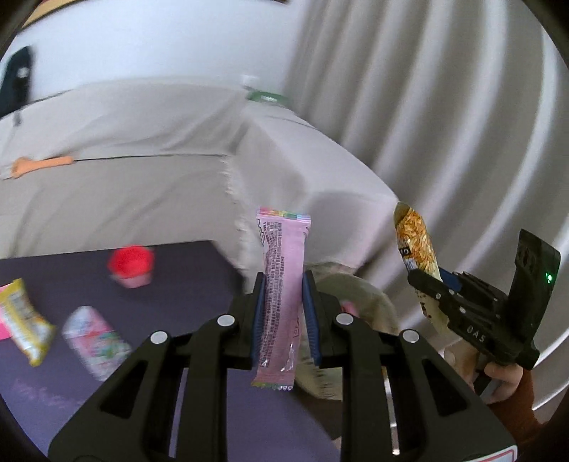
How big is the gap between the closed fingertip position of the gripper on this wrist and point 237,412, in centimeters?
19.7

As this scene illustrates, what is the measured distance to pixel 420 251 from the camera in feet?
0.585

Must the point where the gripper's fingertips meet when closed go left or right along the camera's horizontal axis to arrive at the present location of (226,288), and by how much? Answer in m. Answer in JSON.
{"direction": "left", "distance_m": 0.090}

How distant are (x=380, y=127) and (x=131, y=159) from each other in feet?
2.692

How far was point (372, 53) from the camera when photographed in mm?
456

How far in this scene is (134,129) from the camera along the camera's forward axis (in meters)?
0.630

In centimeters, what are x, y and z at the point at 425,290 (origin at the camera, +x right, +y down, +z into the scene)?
(13.5, 5.9, 16.8)

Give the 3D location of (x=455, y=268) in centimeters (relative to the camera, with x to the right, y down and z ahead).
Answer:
(39.7, 9.4, 37.9)

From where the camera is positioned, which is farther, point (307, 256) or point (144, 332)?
point (307, 256)

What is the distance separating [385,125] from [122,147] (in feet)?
2.956

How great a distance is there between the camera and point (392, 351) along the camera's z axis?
63 millimetres

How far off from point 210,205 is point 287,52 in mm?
922

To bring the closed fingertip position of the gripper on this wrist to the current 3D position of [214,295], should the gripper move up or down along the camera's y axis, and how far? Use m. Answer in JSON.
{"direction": "down", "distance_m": 0.071}

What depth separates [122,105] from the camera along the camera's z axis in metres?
0.560

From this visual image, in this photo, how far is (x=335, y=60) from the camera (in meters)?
0.596

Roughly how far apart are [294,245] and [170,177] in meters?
0.596

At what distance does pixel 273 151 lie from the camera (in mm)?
497

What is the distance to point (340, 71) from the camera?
596 millimetres

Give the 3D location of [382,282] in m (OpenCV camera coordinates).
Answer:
(0.289, 0.159, 0.571)

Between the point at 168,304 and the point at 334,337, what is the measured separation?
288mm

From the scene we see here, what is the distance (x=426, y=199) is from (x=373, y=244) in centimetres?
20.9

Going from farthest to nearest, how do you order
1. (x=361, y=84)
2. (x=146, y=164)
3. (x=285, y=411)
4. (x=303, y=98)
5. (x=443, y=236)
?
(x=303, y=98), (x=146, y=164), (x=361, y=84), (x=443, y=236), (x=285, y=411)

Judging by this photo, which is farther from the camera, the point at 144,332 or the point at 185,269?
the point at 185,269

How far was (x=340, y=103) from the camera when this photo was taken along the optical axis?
0.639 m

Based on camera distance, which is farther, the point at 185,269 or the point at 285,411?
the point at 185,269

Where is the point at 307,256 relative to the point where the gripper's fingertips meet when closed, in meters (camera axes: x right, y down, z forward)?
(0.057, 0.030, 0.348)

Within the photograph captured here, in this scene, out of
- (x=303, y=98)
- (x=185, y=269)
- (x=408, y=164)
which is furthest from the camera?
(x=303, y=98)
